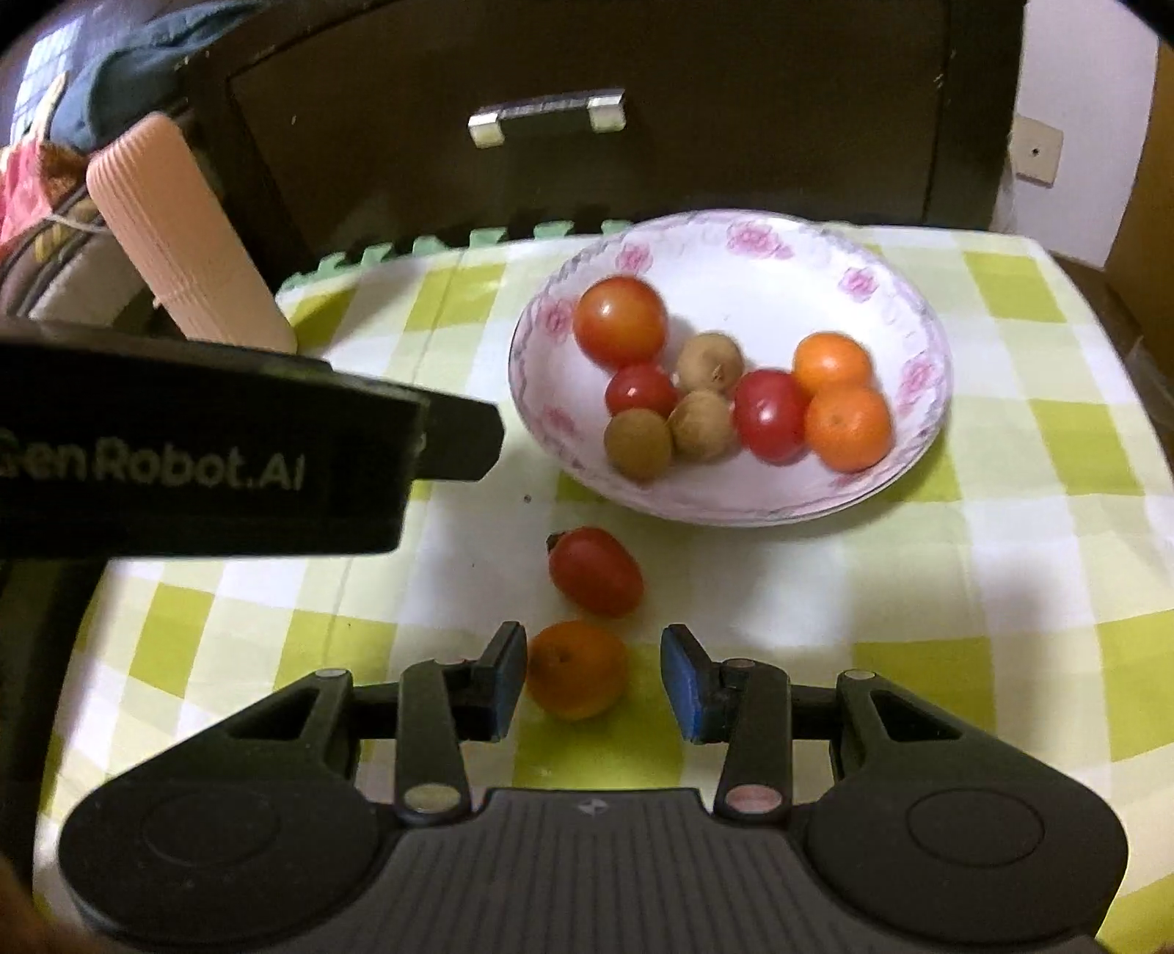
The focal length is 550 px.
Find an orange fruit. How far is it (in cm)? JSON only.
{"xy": [576, 668], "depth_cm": 14.2}
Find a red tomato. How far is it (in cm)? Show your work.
Pixel: (596, 572)
Edge pixels: (557, 534), (633, 611)
Apparent span = sqrt((633 - 557)^2 + (611 - 534)^2) = 108 px
Actual span ≈ 3.7 cm
Depth = focal length * actual span / apparent span = 550 * 3.7 / 108 = 18.8 cm
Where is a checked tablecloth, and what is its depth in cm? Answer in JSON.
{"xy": [1027, 587], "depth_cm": 15.9}
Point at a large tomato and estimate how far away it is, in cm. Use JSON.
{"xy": [619, 319], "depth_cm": 20.9}
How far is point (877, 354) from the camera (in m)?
0.211
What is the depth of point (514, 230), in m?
0.335
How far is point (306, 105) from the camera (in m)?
0.255
